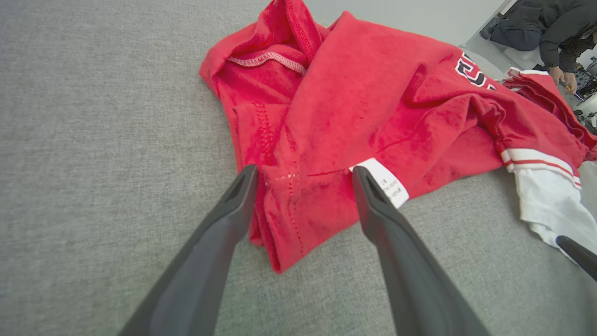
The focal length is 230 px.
Input: If I drew a straight line from the spot at pixel (502, 150) to the person at (545, 23), how long would it be? Report lengths in centimeters. No need to be exact.
Output: 273 centimetres
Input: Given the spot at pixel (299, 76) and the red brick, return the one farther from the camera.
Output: not visible
